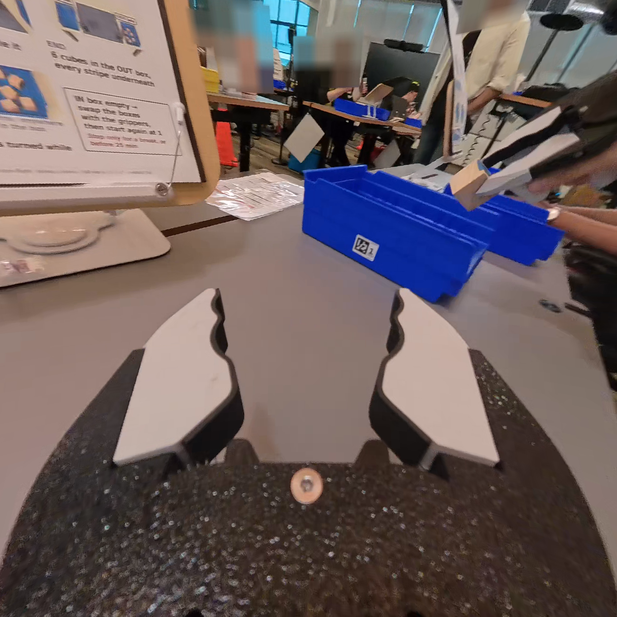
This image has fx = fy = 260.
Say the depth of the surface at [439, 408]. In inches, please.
3 inches
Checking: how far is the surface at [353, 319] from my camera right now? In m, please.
0.32 meters
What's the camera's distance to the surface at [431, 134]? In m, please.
2.50 meters
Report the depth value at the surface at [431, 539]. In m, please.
0.04 meters
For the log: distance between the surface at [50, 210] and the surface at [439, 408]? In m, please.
0.31 meters
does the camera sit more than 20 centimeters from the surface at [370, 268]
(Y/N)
Y
